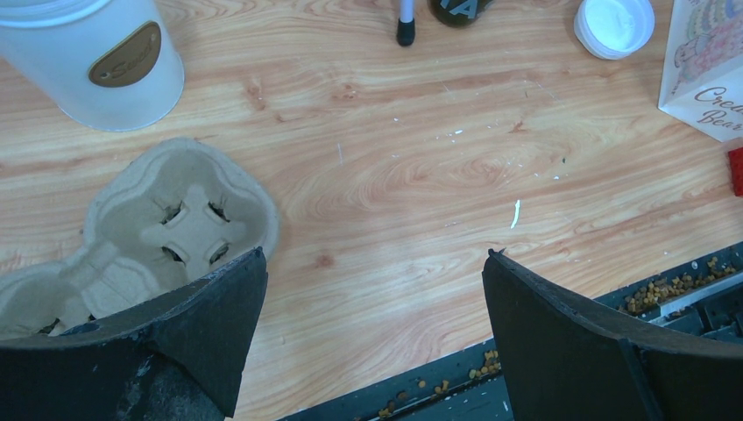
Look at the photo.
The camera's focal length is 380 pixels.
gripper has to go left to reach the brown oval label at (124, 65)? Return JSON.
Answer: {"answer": true}
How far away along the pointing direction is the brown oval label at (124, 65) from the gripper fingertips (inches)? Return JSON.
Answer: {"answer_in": 6.2}
